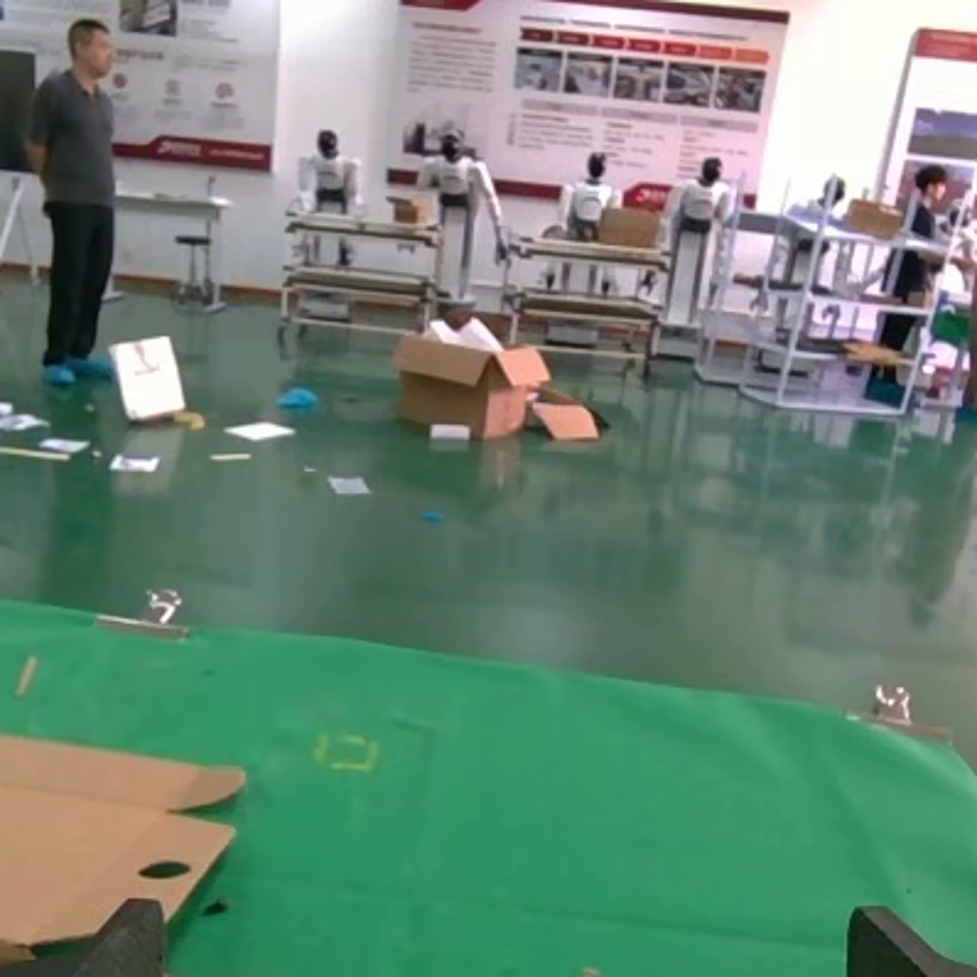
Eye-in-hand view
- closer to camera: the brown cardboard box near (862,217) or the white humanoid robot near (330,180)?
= brown cardboard box
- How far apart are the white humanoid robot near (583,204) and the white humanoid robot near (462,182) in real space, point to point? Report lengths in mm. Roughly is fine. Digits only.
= 724
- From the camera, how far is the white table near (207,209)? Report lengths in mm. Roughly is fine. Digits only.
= 5946
